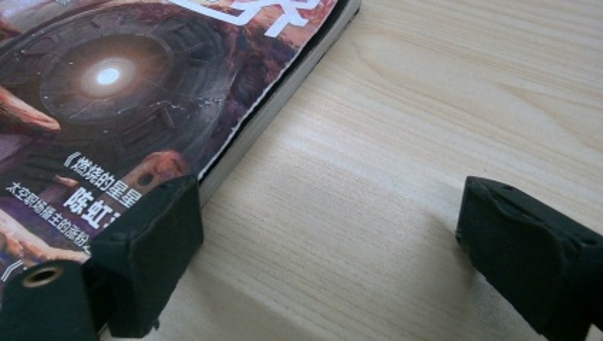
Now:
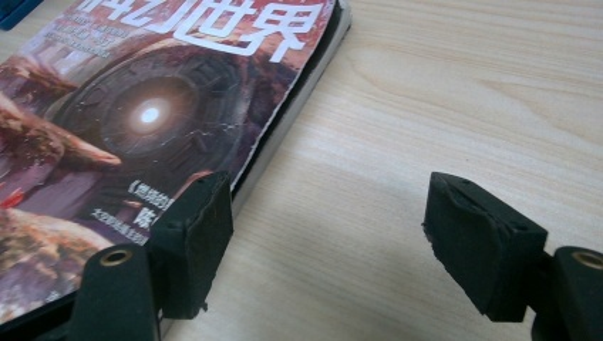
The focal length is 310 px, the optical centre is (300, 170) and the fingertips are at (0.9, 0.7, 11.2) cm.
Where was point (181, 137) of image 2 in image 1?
[144, 106]
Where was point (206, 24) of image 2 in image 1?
out of view
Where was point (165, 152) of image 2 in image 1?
[120, 122]
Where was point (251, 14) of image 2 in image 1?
out of view
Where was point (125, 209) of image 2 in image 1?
[55, 187]
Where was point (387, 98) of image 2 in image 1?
[395, 92]
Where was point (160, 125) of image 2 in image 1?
[120, 90]
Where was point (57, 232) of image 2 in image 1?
out of view
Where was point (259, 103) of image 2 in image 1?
[247, 79]
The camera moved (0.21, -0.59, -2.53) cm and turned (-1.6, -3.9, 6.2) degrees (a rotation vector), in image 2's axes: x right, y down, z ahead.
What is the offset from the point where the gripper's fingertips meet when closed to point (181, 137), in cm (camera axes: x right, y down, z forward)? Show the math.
In image 1: (144, 106)
Lens distortion: small
With the camera's turn undone = (144, 106) rotated by (1.6, 3.9, -6.2) degrees = (163, 115)
Disparity in y = 115 − 137 = -22 px
Pixels from centre = 115 − 170 = -55 px
Depth = (focal length × move down − pixels from centre × move ahead) / disparity = (310 × (-0.59) − (-55) × (-2.53)) / (-22) = (-182.9 − 139.15) / (-22) = -322.05 / (-22) = 14.6 cm
Right of the camera = (x − centre x) × depth / focal length = (181 − 300) × 14.6 / 310 = -5.6 cm
Down from the camera = (y − centre y) × depth / focal length = (137 − 170) × 14.6 / 310 = -1.6 cm
Offset = (right, down, depth) − fingertips = (-5.6, -1.6, 14.6) − (0.9, 0.7, 11.2) = (-6.5, -2.3, 3.4) cm
If I closed now, would that point be between the fingertips? no
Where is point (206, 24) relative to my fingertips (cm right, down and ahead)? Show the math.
In image 1: out of view, so can't triangulate
Depth by eye ≈ 17.7 cm
Right of the camera = (x − centre x) × depth / focal length = (206 − 300) × 17.7 / 310 = -5.4 cm
Down from the camera = (y − centre y) × depth / focal length = (24 − 170) × 17.7 / 310 = -8.3 cm
Offset = (right, down, depth) − fingertips = (-5.4, -8.3, 17.7) − (0.9, 0.7, 11.2) = (-6.3, -9.0, 6.5) cm
If I closed now, would that point be between the fingertips? no
